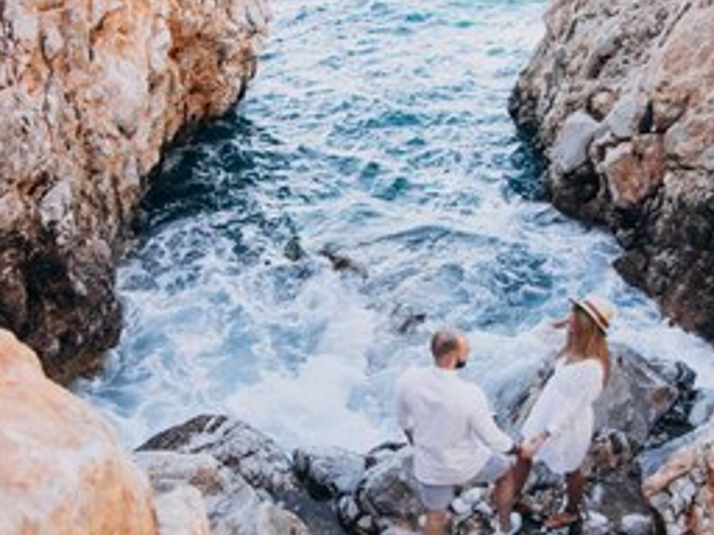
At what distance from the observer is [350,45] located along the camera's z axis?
79.3 ft

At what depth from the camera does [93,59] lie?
12755 millimetres

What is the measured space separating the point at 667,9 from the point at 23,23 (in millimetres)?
10215

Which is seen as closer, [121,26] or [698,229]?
[698,229]

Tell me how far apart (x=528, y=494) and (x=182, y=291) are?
24.1 feet

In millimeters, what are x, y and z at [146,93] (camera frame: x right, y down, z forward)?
(-3743, -3035, 14557)

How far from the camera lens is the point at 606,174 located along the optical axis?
1310cm

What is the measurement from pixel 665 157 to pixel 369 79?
11.2 metres

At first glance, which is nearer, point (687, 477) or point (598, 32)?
point (687, 477)

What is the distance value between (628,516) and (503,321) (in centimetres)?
525

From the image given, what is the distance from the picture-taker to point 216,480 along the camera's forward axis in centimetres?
714

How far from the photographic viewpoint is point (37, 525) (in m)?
2.32

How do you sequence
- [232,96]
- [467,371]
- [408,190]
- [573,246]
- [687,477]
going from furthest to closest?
[232,96], [408,190], [573,246], [467,371], [687,477]

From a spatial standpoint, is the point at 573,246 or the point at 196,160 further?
the point at 196,160

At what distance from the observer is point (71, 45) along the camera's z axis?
39.6 ft

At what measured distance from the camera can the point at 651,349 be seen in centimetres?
1053

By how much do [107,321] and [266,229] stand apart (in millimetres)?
4401

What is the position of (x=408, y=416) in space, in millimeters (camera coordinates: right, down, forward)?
(415, 1239, 6643)

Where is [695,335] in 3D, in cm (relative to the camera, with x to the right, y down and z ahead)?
(435, 91, 1070)

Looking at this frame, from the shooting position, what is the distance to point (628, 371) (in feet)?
29.1

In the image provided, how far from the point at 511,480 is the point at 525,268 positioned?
257 inches

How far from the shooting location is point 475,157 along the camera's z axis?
56.9 feet

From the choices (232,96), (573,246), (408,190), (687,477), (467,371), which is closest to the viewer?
(687,477)
